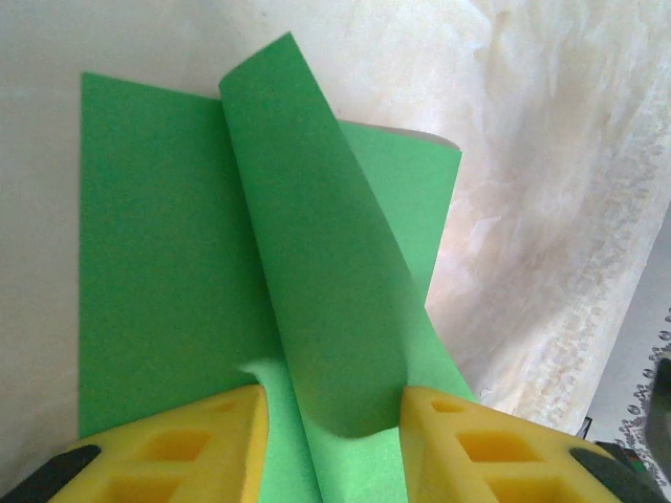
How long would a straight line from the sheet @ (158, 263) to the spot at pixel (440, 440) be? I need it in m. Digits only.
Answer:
0.054
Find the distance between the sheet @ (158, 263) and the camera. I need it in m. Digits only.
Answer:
0.065
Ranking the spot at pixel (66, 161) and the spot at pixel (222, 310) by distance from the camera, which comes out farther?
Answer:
spot at pixel (222, 310)
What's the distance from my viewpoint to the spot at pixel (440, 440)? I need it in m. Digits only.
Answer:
0.067
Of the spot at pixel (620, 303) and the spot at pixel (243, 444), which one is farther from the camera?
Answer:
spot at pixel (620, 303)
